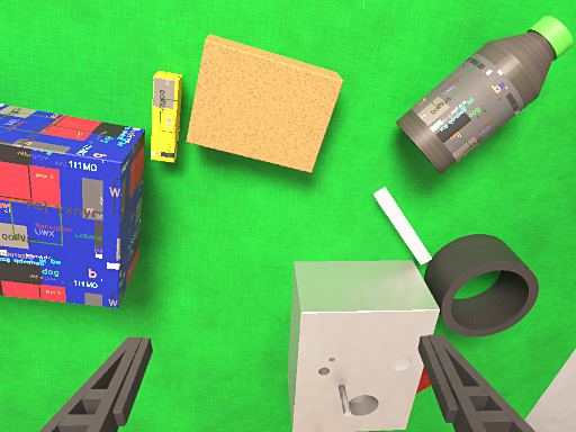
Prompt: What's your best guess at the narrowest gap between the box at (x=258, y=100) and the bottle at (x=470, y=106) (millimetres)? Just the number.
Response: 54

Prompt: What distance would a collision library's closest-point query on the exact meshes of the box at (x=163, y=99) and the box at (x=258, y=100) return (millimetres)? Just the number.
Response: 10

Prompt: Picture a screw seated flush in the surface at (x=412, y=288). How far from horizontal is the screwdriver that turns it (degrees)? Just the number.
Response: 0

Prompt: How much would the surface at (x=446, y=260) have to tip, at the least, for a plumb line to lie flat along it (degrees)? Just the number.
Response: 0

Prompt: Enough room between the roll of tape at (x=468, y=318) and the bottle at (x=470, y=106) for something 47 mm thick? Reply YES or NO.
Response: YES

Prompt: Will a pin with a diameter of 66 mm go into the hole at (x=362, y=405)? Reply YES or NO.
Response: NO

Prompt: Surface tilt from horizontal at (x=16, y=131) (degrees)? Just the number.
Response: 90

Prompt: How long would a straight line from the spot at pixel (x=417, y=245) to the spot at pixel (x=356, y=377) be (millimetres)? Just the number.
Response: 143

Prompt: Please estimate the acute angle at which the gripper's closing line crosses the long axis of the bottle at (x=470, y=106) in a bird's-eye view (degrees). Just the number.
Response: 44

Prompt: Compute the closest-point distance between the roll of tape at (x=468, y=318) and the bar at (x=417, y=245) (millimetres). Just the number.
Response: 6

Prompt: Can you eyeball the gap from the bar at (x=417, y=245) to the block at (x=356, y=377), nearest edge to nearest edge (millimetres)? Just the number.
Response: 5

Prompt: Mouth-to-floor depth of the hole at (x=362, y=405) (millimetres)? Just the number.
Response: 15

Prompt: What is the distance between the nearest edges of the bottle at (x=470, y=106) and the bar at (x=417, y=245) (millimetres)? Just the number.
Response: 44

